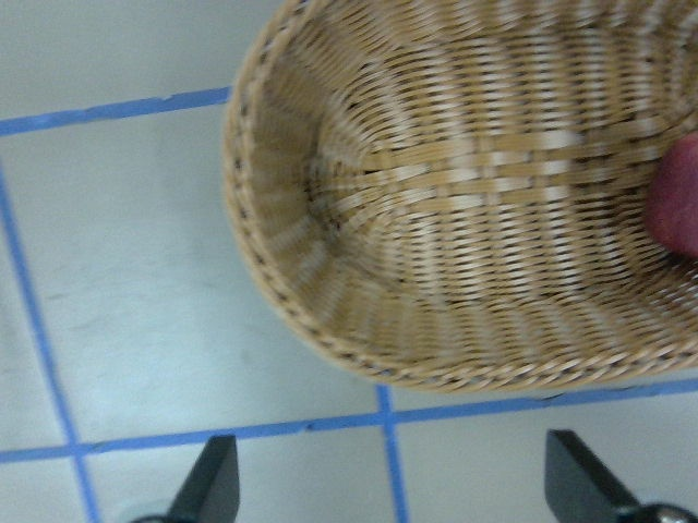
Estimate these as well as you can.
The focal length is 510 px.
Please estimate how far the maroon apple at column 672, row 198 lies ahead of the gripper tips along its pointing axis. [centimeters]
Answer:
13.1 cm.
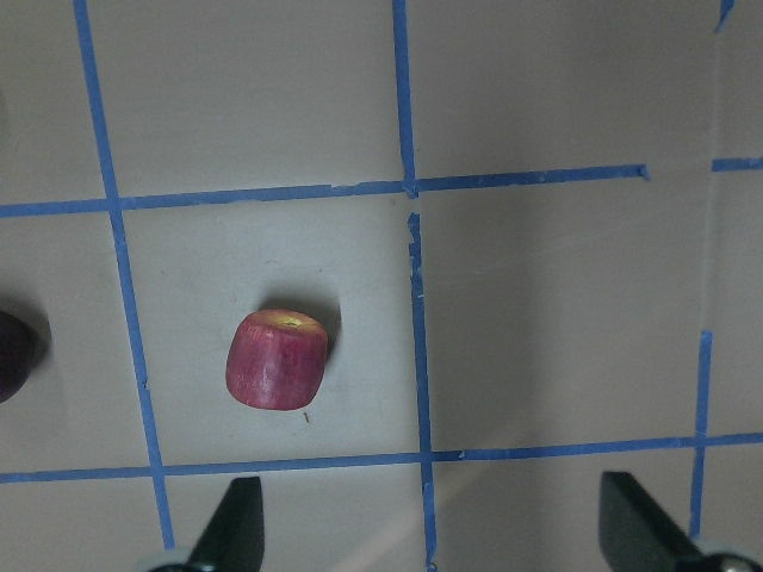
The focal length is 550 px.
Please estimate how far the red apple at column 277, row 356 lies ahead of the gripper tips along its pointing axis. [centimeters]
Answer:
23.6 cm.
